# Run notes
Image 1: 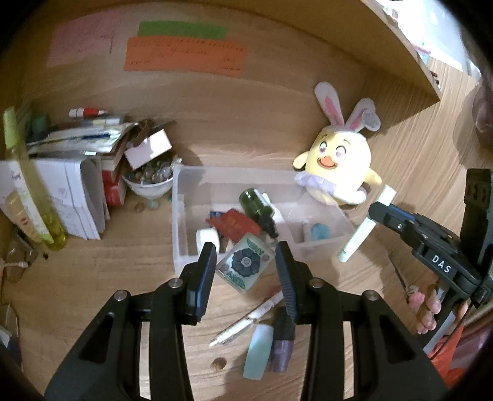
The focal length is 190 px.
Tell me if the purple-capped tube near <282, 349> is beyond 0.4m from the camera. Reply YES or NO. NO
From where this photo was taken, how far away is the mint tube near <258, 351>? 0.159m from the camera.
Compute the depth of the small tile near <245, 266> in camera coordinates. Estimated at 0.126m.
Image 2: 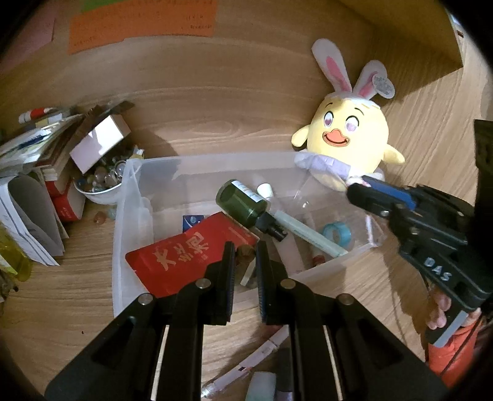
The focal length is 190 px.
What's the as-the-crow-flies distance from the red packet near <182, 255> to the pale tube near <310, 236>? approx 0.145m
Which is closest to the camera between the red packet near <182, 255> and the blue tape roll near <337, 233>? I'd say the red packet.
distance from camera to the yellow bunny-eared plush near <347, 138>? Close to 0.253m.
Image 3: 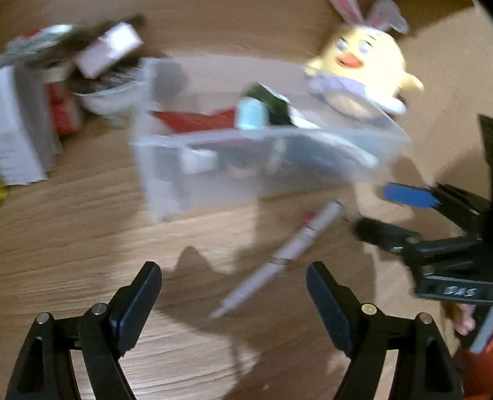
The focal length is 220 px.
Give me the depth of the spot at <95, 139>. Its depth is about 0.205m.
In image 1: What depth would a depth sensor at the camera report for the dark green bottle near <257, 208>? It's roughly 0.298m from the lens.
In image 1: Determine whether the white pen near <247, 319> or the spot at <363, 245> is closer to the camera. That's the white pen near <247, 319>.
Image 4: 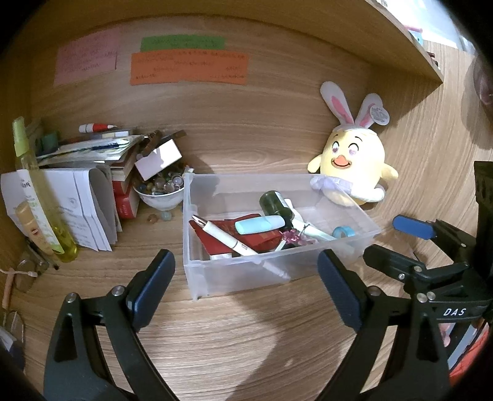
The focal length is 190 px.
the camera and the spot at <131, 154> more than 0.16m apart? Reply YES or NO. YES
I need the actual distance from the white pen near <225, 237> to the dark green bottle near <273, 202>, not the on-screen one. They're about 0.128m apart.
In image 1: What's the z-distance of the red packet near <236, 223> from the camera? That's 0.256m.
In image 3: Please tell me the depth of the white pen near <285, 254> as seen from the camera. I'd say 0.143m.
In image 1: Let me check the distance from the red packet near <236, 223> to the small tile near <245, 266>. About 0.131m.
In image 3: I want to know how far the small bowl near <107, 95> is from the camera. The depth is 0.180m.
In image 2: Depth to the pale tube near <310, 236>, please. It's roughly 0.211m from the lens.
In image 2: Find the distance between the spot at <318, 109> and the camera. It's about 0.308m away.
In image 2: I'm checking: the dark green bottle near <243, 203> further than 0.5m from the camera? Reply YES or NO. NO
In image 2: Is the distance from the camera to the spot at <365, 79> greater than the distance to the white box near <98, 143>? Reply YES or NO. YES
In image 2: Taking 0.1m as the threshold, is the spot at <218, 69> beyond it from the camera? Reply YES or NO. YES
